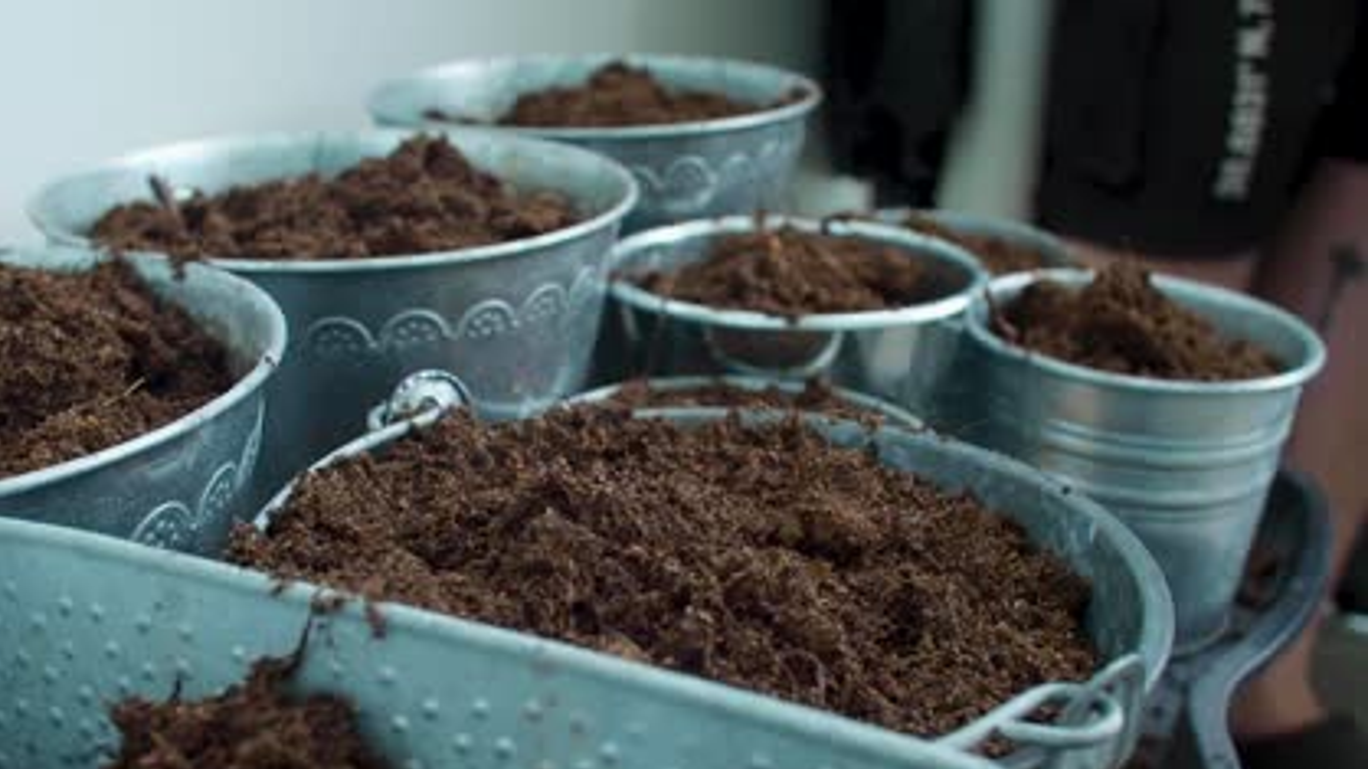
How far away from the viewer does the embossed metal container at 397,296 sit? About 73.5 centimeters
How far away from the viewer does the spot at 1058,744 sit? About 55.0 centimeters
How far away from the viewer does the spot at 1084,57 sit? About 109.7 centimeters
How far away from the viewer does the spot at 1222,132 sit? About 106.5 centimeters
